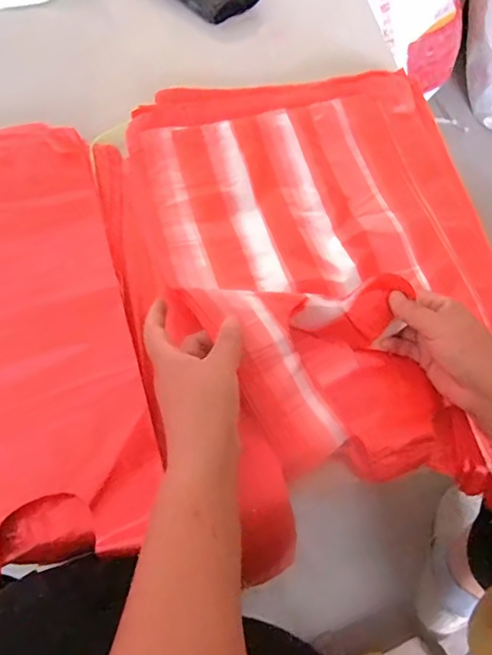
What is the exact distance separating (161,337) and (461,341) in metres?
0.255

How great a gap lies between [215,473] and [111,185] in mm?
390

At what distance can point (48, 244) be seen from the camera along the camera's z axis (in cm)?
55.6

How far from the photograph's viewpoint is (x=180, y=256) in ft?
1.698

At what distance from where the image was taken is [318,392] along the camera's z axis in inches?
17.38

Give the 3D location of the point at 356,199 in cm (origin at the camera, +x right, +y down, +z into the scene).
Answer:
(12.9, -14.9, 56.0)

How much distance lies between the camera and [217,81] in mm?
882

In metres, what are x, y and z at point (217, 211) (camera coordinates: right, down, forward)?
(-0.030, -0.128, 0.544)

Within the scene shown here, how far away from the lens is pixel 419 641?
698 millimetres

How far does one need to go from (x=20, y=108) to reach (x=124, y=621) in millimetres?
825

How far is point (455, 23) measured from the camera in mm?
1066

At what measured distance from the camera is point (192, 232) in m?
0.533

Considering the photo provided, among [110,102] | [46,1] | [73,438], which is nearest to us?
[73,438]

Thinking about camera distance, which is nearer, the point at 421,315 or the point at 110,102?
the point at 421,315

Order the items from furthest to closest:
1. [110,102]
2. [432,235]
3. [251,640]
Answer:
[110,102]
[432,235]
[251,640]

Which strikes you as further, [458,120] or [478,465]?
[458,120]

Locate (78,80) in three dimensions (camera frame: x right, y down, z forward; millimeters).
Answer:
(-280, -419, 855)

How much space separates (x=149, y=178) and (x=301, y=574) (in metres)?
0.657

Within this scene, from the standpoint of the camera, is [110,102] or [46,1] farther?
[110,102]

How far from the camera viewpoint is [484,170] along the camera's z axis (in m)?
1.132

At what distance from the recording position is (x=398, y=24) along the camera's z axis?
98.5cm

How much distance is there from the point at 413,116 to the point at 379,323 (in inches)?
12.58

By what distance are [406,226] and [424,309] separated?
139mm
